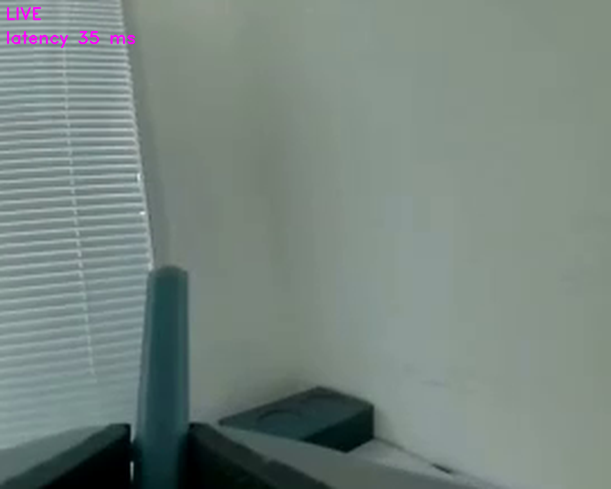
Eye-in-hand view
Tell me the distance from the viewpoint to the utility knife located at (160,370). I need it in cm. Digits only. 9.9
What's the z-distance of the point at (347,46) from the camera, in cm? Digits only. 56.5
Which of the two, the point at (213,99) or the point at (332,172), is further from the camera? point at (213,99)
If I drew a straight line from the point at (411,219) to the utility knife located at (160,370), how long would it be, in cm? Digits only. 48.0
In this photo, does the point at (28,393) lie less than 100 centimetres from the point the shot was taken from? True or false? true
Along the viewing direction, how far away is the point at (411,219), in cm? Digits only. 52.9
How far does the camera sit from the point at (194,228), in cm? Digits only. 68.4
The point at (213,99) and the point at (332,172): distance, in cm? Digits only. 34.6
